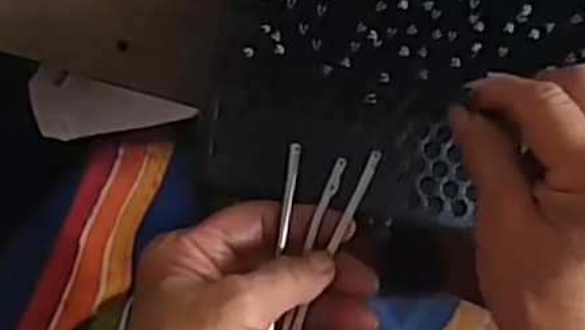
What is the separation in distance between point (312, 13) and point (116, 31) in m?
0.15

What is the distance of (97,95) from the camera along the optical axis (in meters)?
0.98

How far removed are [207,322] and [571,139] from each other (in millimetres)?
150

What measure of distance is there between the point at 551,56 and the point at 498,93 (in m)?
0.05

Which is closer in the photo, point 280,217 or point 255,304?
point 255,304

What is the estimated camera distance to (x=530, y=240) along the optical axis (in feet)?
1.01

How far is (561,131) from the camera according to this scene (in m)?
0.30

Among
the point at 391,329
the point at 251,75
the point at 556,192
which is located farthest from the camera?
the point at 391,329

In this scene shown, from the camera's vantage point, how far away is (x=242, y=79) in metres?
0.39

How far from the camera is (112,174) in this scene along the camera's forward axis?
538 millimetres

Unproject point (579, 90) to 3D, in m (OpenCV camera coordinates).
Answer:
(0.111, -0.029, 0.316)

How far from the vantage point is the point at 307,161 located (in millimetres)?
355

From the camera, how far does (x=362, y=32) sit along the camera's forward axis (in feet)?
1.16

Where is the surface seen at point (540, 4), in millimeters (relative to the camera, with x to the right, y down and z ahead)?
(110, -71, 362)

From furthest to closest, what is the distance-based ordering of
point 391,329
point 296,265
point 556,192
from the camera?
point 391,329, point 296,265, point 556,192

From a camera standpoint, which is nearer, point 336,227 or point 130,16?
point 336,227

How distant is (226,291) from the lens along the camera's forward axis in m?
0.31

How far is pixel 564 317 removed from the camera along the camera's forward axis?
30.8 cm

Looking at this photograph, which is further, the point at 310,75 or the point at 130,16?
the point at 130,16

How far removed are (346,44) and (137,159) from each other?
26.1cm

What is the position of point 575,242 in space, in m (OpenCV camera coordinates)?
(0.104, 0.028, 0.300)

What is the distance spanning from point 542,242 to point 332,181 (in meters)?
0.09

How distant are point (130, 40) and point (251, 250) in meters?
0.17
